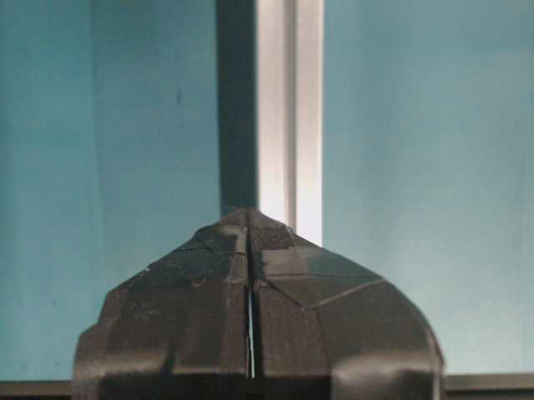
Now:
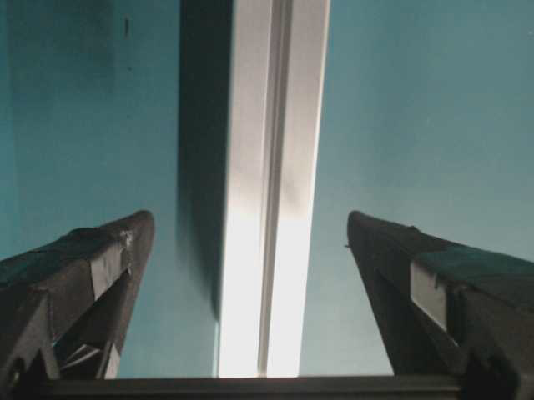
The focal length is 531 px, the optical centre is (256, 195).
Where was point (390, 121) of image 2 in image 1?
[383, 150]
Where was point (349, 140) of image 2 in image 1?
[353, 167]
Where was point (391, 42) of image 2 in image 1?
[378, 92]
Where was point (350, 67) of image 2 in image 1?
[349, 112]
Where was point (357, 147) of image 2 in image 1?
[360, 172]
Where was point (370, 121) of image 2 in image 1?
[367, 151]
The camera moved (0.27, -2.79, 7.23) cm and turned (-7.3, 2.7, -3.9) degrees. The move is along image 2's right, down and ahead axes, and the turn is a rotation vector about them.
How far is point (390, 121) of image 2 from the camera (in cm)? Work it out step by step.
Same point in image 1: (383, 150)
Lens distortion: small
Corrected for the turn = (383, 150) rotated by (7.3, -2.7, 3.9) degrees = (364, 90)
Disparity in y = 90 - 121 = -31 px
Pixels from centre = 90 - 195 = -105 px
Depth = (focal length * move down - pixels from centre * move ahead) / disparity = (531 * (-2.79) - (-105) * 7.23) / (-31) = (-1481.49 - (-759.15)) / (-31) = -722.34 / (-31) = 23.3 cm
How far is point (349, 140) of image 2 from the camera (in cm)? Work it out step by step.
Same point in image 1: (353, 167)
Lens distortion: small
Corrected for the turn = (353, 167) rotated by (7.3, -2.7, 3.9) degrees = (333, 105)
Disparity in y = 105 - 140 = -35 px
Pixels from centre = 105 - 195 = -90 px
Depth = (focal length * move down - pixels from centre * move ahead) / disparity = (531 * (-2.79) - (-90) * 7.23) / (-35) = (-1481.49 - (-650.7)) / (-35) = -830.79 / (-35) = 23.7 cm
